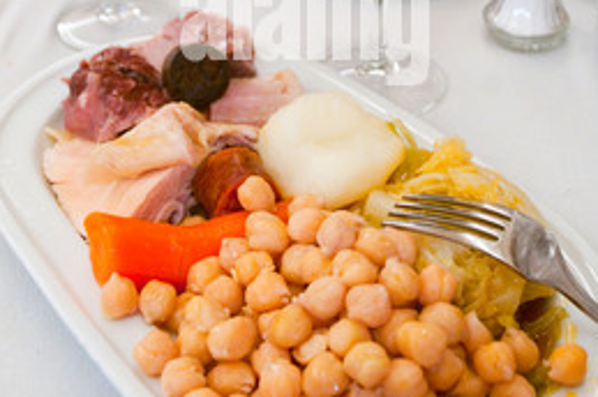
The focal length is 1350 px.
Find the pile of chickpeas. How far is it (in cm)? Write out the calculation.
Pixel: (338, 347)
Edge pixels: (107, 287), (578, 384)
Apparent size = √((578 − 107)² + (384 − 287)²) = 481 px
Real size ≈ 16.4 cm
Depth = focal length × real size ÷ apparent size = 1350 × 16.4 ÷ 481 = 46.0 cm
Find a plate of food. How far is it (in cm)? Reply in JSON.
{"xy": [301, 291], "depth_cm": 49.2}
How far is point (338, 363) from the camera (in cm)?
45.4
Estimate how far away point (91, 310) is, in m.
0.484
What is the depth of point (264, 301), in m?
0.477
